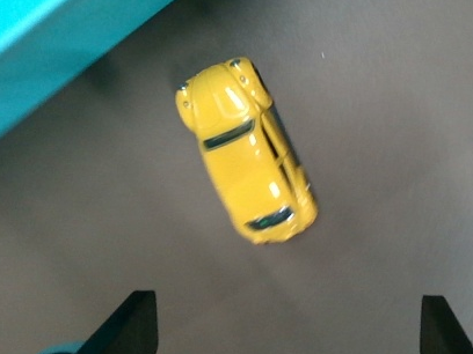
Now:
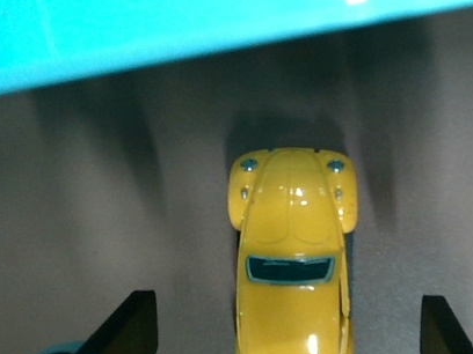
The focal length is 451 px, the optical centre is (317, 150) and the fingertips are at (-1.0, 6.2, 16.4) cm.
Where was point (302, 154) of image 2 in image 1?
[214, 66]
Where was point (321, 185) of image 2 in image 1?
[230, 78]
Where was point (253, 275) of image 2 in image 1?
[208, 147]
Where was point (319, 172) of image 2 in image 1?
[225, 71]
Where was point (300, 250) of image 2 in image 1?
[232, 123]
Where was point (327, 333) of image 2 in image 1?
[268, 164]
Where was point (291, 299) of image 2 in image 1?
[233, 150]
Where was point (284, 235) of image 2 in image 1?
[219, 118]
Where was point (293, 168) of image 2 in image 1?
[209, 75]
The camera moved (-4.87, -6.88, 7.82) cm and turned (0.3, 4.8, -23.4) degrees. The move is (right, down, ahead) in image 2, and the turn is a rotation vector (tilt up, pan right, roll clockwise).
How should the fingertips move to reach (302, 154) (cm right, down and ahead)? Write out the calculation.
In image 1: (214, 66)
Lens distortion: small
Without the rotation = (214, 66) rotated by (-0.3, -4.8, 23.4) degrees = (217, 24)
Parallax in y = 24 − 154 = -130 px
Pixels from centre = 24 − 150 = -126 px
Depth = (focal length × move down − pixels from centre × move ahead) / parallax = (451 × (-6.88) − (-126) × 7.82) / (-130) = (-3102.88 − (-985.32)) / (-130) = -2117.56 / (-130) = 16.3 cm
Right of the camera = (x − centre x) × depth / focal length = (302 − 317) × 16.3 / 451 = -0.5 cm
Down from the camera = (y − centre y) × depth / focal length = (154 − 150) × 16.3 / 451 = 0.1 cm
Offset = (right, down, depth) − fingertips = (-0.5, 0.1, 16.3) − (-1.0, 6.2, 16.4) = (0.5, -6.1, -0.1) cm
Would the fingertips close on that exact spot? no
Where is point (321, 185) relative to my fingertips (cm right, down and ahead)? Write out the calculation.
In image 1: (230, 78)
Lens distortion: small
Without the rotation = (230, 78) rotated by (-0.3, -4.8, 23.4) degrees = (227, 42)
Parallax in y = 42 − 185 = -143 px
Pixels from centre = 42 − 150 = -108 px
Depth = (focal length × move down − pixels from centre × move ahead) / parallax = (451 × (-6.88) − (-108) × 7.82) / (-143) = (-3102.88 − (-844.56)) / (-143) = -2258.32 / (-143) = 15.8 cm
Right of the camera = (x − centre x) × depth / focal length = (321 − 317) × 15.8 / 451 = 0.1 cm
Down from the camera = (y − centre y) × depth / focal length = (185 − 150) × 15.8 / 451 = 1.2 cm
Offset = (right, down, depth) − fingertips = (0.1, 1.2, 15.8) − (-1.0, 6.2, 16.4) = (1.1, -5.0, -0.6) cm
Would the fingertips close on that exact spot? no
